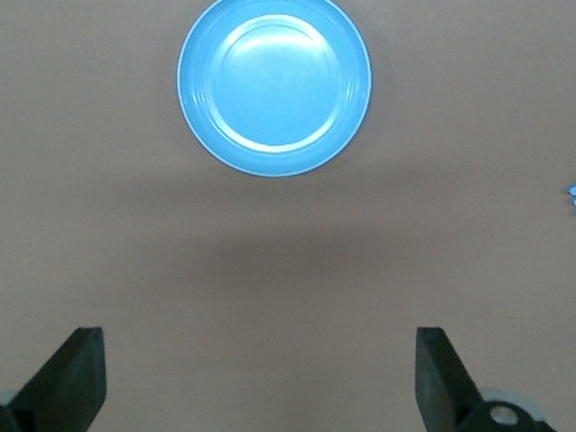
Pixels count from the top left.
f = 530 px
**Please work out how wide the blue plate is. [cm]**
19.8 centimeters.

